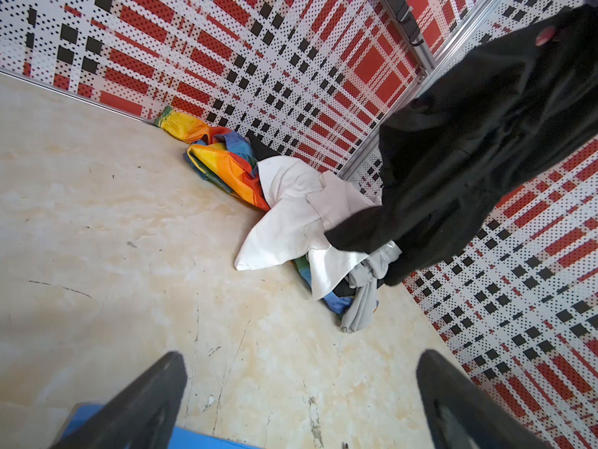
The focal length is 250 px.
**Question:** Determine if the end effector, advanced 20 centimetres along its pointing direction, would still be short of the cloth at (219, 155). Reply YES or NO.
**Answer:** YES.

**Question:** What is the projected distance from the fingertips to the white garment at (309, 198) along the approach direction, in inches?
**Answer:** 14.8 inches.

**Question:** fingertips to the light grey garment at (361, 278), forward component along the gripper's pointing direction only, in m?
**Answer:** 0.264 metres.

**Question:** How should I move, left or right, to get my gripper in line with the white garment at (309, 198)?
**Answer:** Right.

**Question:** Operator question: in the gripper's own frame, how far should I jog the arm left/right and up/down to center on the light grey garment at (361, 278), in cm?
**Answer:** Right 10.3 centimetres, down 16.9 centimetres.

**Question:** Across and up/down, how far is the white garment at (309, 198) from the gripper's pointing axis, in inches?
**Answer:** Right 0.9 inches, down 3.4 inches.

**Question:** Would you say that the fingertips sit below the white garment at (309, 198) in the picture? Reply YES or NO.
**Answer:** YES.

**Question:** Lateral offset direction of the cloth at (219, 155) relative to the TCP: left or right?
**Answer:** Left.

